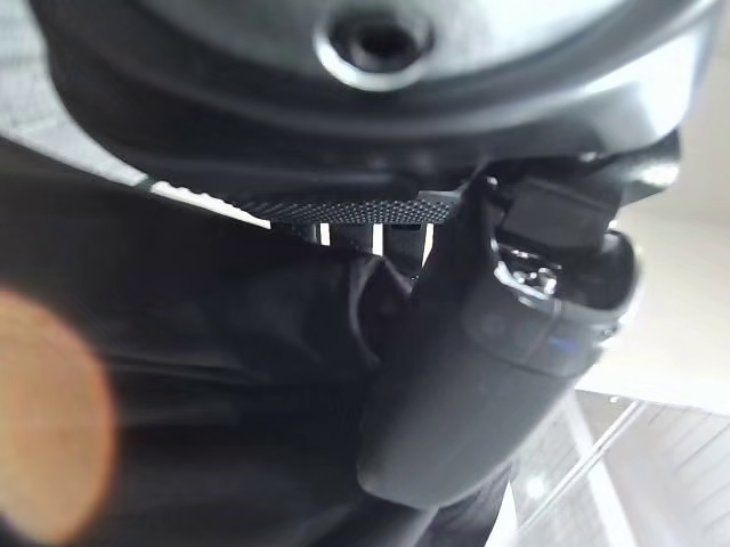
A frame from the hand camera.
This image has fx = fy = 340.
Prompt: i need the depth for the spot at pixel (x=408, y=207)
Answer in centimetres.
Response: Depth: 7.8 cm.

Prompt: How far does the spot at pixel (x=435, y=382) lie from the point of view of this shot? Answer in centimetres.
Response: The camera is 6.2 cm from the spot at pixel (x=435, y=382).

Prompt: What's farther from the viewpoint: the spot at pixel (x=45, y=427) or the spot at pixel (x=659, y=117)?
Response: The spot at pixel (x=45, y=427) is further away.

Prompt: distance from camera to the spot at pixel (x=461, y=230)? Answer in centimetres.
Response: Roughly 5.9 cm from the viewpoint.

Prompt: Work out how much farther the spot at pixel (x=15, y=525) lies from the camera than the spot at pixel (x=318, y=56) does. Answer in centimetres.
Response: 3.8 cm farther.

